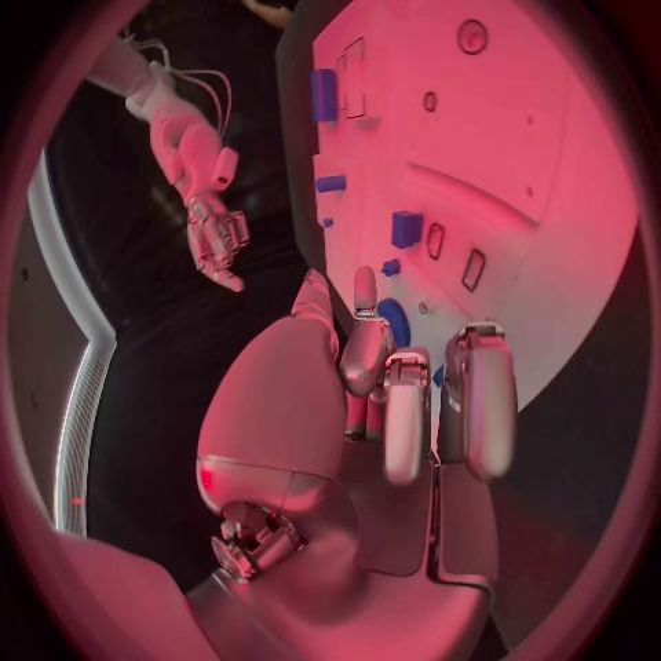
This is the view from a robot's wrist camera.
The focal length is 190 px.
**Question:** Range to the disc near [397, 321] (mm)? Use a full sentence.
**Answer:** In camera coordinates, the disc near [397, 321] has a depth of 209 millimeters.

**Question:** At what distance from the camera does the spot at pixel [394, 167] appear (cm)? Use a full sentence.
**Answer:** The spot at pixel [394, 167] appears at a camera distance of 14.6 centimeters.

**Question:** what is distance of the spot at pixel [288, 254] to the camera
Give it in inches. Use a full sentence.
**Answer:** In camera coordinates, the spot at pixel [288, 254] has a depth of 49.7 inches.

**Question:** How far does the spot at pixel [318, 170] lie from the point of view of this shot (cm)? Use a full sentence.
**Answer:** From where the picture was taken, the spot at pixel [318, 170] is about 27.0 centimeters away.

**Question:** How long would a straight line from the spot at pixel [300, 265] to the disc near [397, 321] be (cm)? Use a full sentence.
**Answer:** Measured in 3D, the distance from the spot at pixel [300, 265] to the disc near [397, 321] is 104.6 centimeters.

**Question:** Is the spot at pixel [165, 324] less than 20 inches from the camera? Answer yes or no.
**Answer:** no

